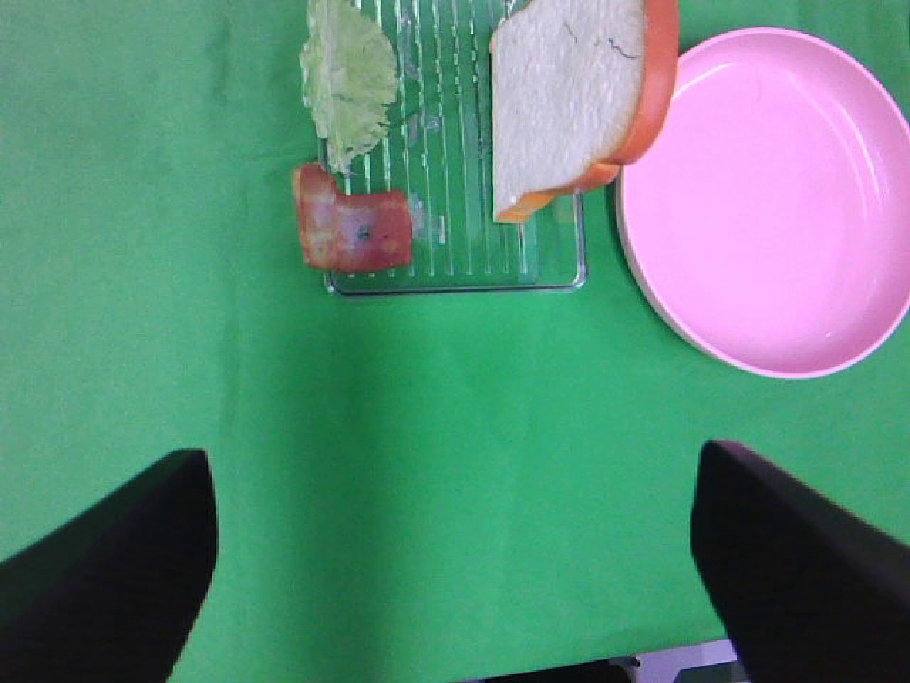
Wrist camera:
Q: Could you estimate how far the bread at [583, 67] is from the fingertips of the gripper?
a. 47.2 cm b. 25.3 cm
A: b. 25.3 cm
